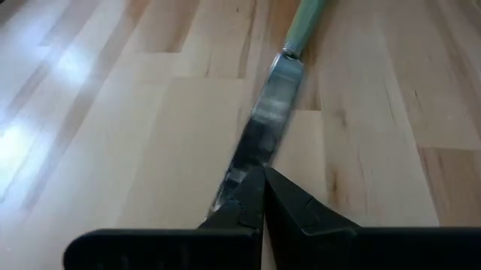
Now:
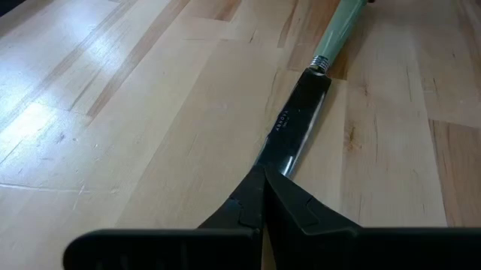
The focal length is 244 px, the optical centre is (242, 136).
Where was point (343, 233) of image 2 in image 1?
on the gripper
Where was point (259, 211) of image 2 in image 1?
on the gripper
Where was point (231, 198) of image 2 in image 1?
on the gripper
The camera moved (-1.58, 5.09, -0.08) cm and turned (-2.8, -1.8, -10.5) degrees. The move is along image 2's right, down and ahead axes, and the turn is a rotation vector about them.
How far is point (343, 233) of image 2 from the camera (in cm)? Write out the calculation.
Same point in image 1: it moves with the camera, so can't triangulate
Depth by eye ≈ 4.0 cm
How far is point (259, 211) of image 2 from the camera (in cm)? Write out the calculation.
Same point in image 1: it moves with the camera, so can't triangulate
Depth by eye ≈ 6.7 cm
